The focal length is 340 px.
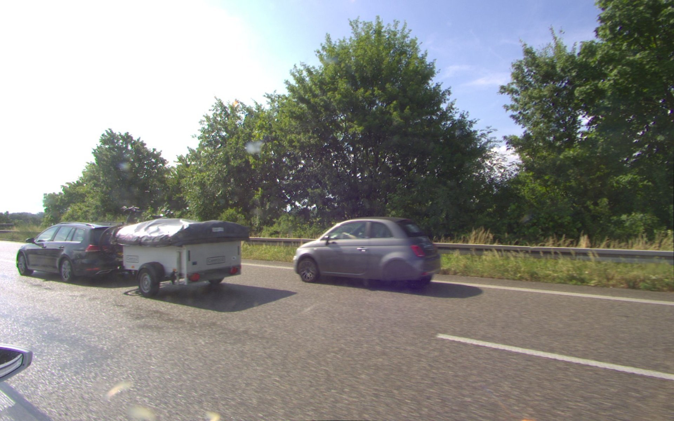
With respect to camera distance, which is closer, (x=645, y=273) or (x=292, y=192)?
(x=645, y=273)

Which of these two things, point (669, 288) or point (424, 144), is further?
point (424, 144)

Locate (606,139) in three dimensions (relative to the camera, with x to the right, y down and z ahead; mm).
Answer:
(10131, -2828, 12996)

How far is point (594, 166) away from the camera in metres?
11.0

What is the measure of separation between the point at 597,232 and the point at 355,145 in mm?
10640

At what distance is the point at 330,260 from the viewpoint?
781 centimetres

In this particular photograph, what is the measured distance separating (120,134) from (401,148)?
25.9 m

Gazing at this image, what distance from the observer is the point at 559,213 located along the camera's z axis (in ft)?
36.2

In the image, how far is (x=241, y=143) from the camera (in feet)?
66.3

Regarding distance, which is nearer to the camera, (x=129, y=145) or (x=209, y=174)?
(x=209, y=174)

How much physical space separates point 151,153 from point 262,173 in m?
14.0

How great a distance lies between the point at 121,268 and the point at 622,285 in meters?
11.3

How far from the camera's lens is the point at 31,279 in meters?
8.82

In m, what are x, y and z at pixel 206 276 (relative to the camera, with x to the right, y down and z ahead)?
(-2.40, 1.05, 6.33)

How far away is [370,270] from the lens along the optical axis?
286 inches

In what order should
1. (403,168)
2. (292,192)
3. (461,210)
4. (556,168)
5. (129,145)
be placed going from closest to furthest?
(556,168), (461,210), (403,168), (292,192), (129,145)

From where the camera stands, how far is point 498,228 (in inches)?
487

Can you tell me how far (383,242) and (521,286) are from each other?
3.41 m

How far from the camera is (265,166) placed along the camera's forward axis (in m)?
20.3

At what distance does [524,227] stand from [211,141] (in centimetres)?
1791

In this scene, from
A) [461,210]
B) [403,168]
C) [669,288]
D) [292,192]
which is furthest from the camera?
[292,192]

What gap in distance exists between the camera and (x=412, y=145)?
47.2 ft

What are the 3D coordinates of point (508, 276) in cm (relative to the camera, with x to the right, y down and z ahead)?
(430, 144, 866)
